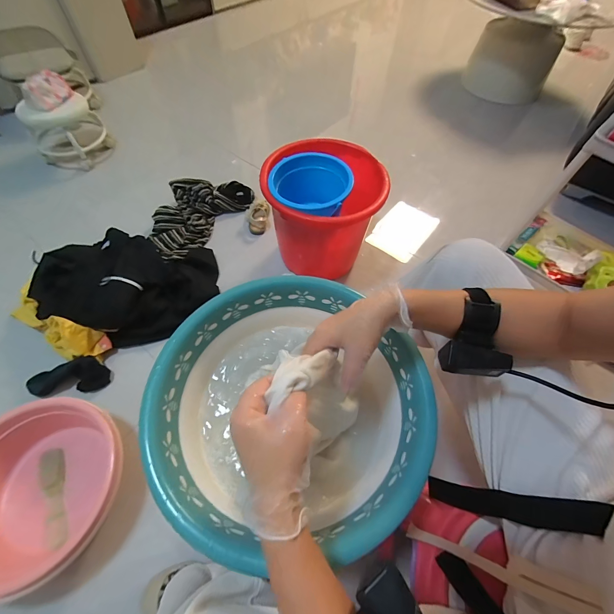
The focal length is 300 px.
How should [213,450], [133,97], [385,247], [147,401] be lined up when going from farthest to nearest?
1. [385,247]
2. [133,97]
3. [213,450]
4. [147,401]

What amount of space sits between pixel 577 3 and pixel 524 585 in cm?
231.9

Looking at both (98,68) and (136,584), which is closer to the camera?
(136,584)

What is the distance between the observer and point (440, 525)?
43.9 centimetres

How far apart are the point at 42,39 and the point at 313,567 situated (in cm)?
189.5

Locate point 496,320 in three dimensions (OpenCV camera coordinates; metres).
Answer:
(0.210, 0.015, 0.330)

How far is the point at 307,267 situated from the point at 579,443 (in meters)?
0.78

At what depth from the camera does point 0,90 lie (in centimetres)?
142.9

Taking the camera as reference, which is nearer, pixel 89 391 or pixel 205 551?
pixel 205 551

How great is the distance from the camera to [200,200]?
3.536 ft

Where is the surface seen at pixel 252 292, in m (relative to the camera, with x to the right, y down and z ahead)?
(-0.089, -0.024, 0.488)

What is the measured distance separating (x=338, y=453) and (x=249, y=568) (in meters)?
0.19

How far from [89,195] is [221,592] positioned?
134.2cm

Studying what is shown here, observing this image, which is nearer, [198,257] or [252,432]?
[252,432]

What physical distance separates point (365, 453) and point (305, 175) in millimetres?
692

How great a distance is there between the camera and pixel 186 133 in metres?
1.42

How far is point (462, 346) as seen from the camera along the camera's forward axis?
335 millimetres

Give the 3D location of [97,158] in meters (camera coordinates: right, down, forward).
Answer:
(-0.917, -0.651, 1.310)

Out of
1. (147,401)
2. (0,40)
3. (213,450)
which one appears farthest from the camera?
(0,40)

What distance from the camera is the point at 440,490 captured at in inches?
19.32

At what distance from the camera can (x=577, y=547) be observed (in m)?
0.29

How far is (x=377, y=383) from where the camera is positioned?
1.728 ft

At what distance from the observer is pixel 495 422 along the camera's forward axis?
1.269 ft
